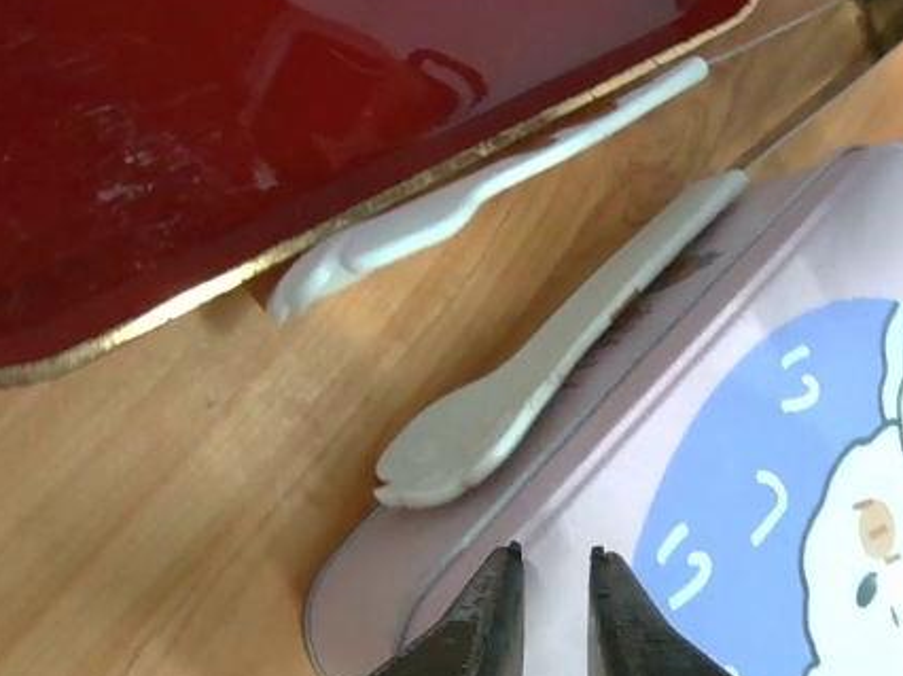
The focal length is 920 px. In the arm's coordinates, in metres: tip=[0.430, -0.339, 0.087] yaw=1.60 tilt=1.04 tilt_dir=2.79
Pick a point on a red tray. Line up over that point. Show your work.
Red tray: at (7, 138)
Where the gripper would land: (384, 544)
Gap right in the picture ≈ -0.077 m
Gap up in the picture ≈ 0.075 m
Picture right, in the arm's axes = (cos(yaw), sin(yaw)) = (cos(1.60), sin(1.60)) = (-0.029, 1.000)
Picture up, in the arm's axes = (-sin(yaw), cos(yaw)) = (-1.000, -0.029)
Move = gap right · picture right + gap up · picture up = -0.077 · (-0.029, 1.000) + 0.075 · (-1.000, -0.029) = (-0.073, -0.079) m
Goal = tip + move = (0.430, -0.339) + (-0.073, -0.079) = (0.357, -0.418) m
Length of the move = √((-0.073)² + (-0.079)²) = 0.108 m
Lined up to begin with (within 0.02 m)? 0.108 ≥ 0.02, so no
